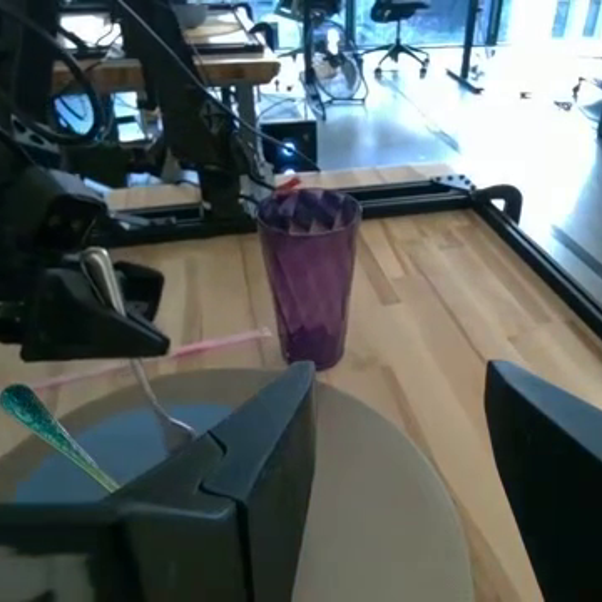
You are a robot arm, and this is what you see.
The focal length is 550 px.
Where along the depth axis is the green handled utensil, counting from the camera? 359 mm
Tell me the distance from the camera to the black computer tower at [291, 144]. 2312 mm
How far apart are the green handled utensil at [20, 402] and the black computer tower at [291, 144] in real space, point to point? 2081 mm
